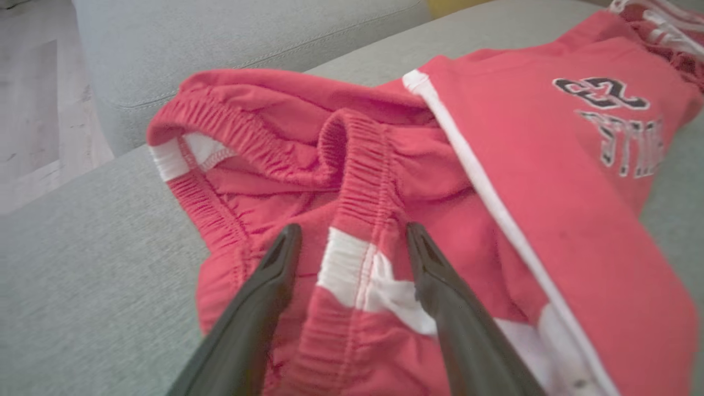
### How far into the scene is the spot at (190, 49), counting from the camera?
33.7cm

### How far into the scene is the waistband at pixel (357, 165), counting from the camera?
10.1cm

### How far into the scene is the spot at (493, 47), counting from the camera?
24.5cm

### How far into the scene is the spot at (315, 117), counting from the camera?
13.2cm

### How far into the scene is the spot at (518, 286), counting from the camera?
8.8cm

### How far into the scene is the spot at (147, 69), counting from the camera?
32.3cm

